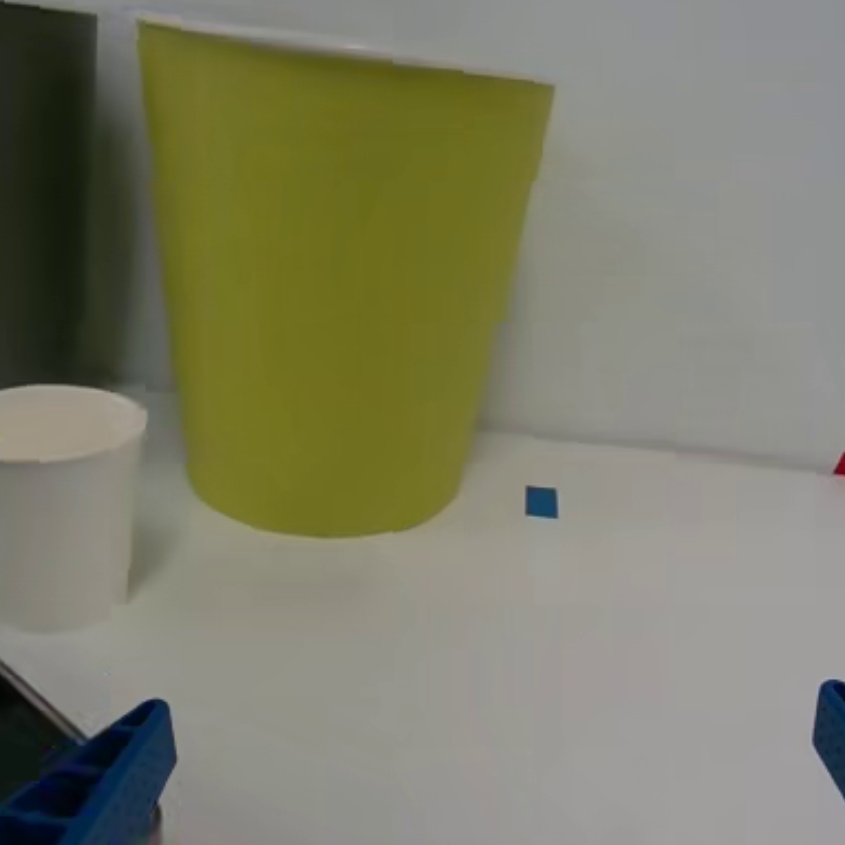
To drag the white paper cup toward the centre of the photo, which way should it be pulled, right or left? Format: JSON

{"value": "right"}

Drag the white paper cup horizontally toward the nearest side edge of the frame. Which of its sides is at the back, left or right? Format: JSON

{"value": "right"}

